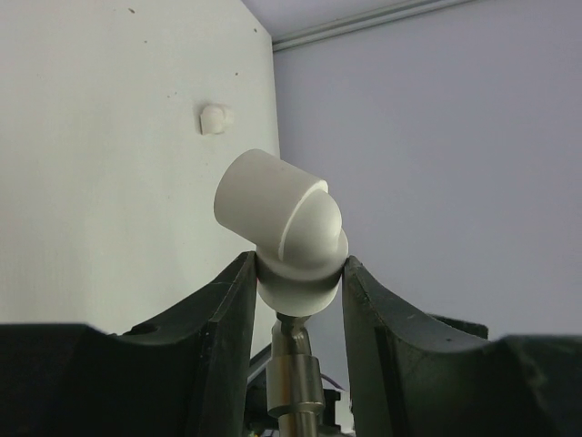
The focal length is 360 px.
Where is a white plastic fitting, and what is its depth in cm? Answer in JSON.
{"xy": [279, 207], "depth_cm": 12.3}
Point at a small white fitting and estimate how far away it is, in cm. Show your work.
Pixel: (216, 117)
Edge pixels: (200, 119), (233, 119)
Size in pixels = 233 - 200 = 33 px
Actual size ≈ 5.2 cm
Distance from the camera = focal length * actual size / size in pixels = 360 * 5.2 / 33 = 56.7 cm
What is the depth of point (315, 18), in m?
0.825
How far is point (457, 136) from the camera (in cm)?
76.4
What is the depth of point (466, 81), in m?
0.758
